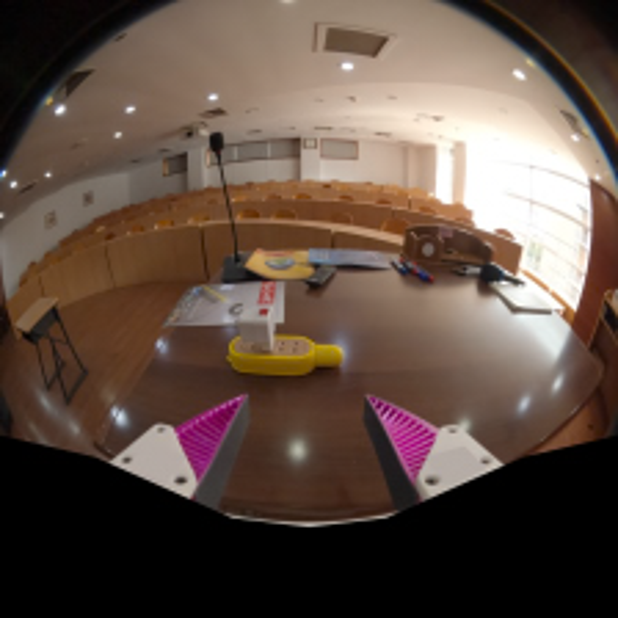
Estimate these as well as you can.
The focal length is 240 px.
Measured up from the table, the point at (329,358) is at 0.022 m.
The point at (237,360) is 0.024 m above the table.
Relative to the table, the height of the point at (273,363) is 0.025 m.
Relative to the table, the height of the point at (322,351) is 0.031 m.
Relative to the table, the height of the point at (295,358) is 0.033 m.
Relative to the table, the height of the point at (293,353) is 0.035 m.
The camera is 0.272 m above the table.
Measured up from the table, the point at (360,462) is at 0.000 m.
